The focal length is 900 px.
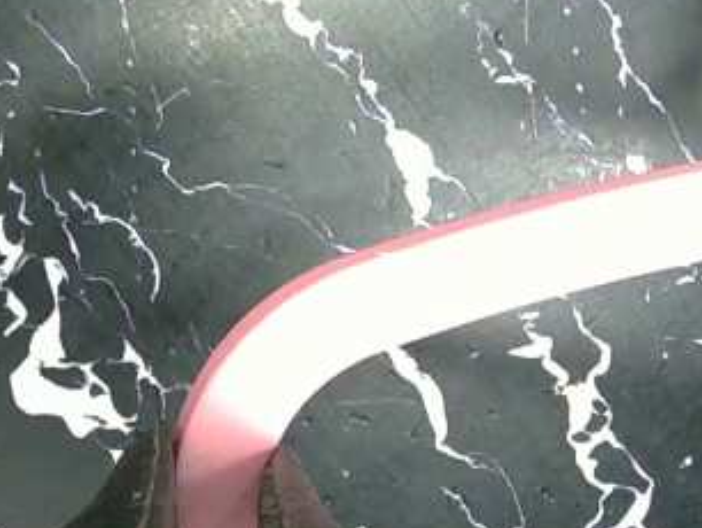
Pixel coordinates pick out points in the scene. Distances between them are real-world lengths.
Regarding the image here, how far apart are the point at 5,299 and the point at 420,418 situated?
0.442 ft

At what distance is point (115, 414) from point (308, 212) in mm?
86

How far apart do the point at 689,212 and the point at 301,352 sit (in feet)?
0.198

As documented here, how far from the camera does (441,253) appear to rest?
0.450ft

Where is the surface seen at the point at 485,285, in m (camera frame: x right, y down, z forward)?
(0.020, 0.004, 0.140)

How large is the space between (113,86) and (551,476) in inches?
7.35

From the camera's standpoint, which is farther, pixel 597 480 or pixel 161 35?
pixel 597 480

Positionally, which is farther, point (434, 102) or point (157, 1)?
point (434, 102)

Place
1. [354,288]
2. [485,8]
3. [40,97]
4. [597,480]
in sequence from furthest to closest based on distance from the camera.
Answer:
[597,480]
[485,8]
[40,97]
[354,288]

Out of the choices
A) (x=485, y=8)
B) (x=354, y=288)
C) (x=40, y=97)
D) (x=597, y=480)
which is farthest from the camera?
(x=597, y=480)

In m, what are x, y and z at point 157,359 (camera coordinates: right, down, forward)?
(-0.059, 0.029, 0.270)

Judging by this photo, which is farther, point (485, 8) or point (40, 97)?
point (485, 8)

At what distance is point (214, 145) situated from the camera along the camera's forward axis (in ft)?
0.859

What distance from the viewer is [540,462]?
0.992 ft

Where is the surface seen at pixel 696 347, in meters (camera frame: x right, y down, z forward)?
(0.110, 0.028, 0.304)

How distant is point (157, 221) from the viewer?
0.263m

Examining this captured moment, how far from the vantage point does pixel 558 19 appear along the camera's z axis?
0.275 metres

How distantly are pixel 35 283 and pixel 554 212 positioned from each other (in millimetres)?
173

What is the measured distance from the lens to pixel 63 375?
0.265 meters

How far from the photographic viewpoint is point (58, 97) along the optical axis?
0.822 feet

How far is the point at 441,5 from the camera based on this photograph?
0.267 metres

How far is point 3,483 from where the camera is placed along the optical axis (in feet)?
0.879

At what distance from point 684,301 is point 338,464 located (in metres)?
0.121
